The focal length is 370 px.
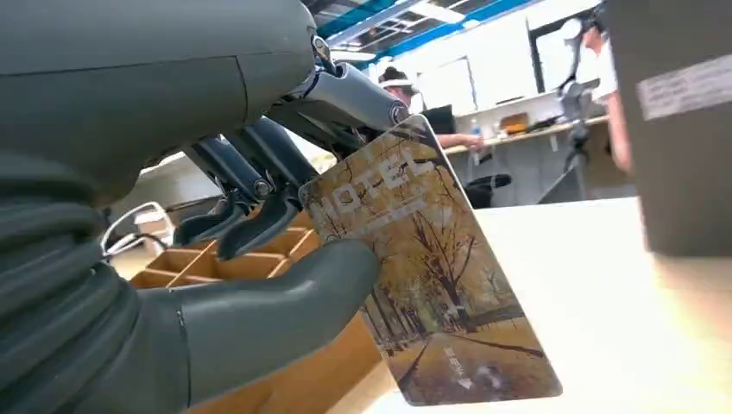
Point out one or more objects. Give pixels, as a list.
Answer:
- card [432,285]

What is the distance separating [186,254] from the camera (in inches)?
12.47

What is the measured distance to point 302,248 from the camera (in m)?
0.219
